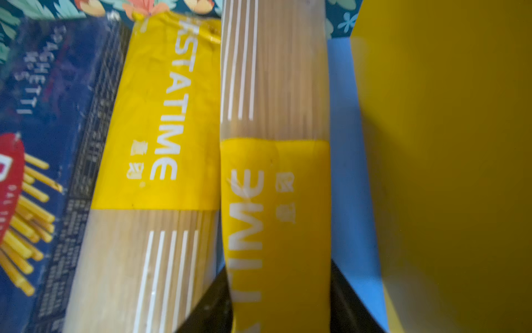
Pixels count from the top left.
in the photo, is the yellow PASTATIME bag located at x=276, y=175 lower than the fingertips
no

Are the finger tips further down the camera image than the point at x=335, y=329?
no

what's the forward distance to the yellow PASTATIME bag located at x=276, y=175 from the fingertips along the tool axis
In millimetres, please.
16 mm

